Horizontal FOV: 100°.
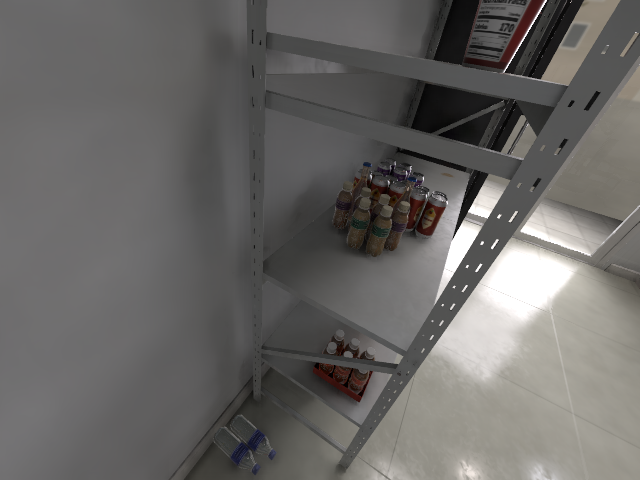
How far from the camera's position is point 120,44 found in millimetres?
343

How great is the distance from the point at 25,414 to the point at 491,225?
0.785 m

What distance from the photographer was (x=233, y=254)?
74.1 centimetres

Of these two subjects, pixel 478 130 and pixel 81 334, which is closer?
pixel 81 334

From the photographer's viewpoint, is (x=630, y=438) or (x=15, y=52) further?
(x=630, y=438)

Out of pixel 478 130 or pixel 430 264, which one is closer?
pixel 430 264

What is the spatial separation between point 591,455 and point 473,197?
1.456 m

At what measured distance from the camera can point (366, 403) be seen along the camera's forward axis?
945 mm

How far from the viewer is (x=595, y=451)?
1301 mm

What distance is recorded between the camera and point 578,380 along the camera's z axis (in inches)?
63.04

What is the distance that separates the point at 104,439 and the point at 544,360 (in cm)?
220.5

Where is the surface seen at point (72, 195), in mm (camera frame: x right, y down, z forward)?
(-336, -60, 363)

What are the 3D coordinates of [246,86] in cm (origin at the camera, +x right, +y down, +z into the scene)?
(-15.1, -31.4, 54.7)

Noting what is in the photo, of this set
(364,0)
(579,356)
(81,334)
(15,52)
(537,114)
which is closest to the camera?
(15,52)

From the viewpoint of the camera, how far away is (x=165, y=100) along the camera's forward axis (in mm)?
419

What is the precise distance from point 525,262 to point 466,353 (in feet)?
4.791

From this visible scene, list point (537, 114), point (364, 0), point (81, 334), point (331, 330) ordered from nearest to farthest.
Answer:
point (537, 114) < point (81, 334) < point (364, 0) < point (331, 330)

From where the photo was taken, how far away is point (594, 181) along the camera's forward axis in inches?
144.04

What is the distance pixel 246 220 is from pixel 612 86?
27.05 inches

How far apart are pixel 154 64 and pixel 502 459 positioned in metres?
1.850

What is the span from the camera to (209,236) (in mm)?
629

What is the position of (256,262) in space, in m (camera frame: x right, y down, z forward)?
(-0.176, 0.063, 0.742)

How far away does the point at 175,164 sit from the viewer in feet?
1.569
